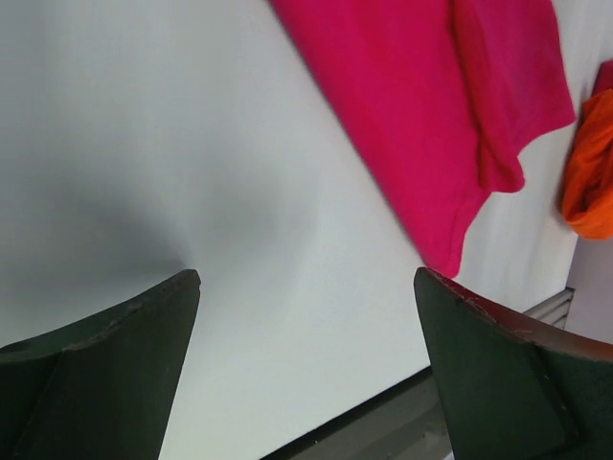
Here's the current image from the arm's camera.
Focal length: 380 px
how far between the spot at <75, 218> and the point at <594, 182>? 0.551 meters
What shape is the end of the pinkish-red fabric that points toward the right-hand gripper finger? It narrows to a rounded point.
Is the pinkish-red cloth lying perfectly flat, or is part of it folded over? Part of it is folded over on itself.
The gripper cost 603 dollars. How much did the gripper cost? 603 dollars
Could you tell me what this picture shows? Two dark gripper fingers reach over a pale, flat surface with a bright pinkish-red cloth on it and a bunched orange cloth-like item off to the right.
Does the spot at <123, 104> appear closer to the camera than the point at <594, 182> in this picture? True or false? True
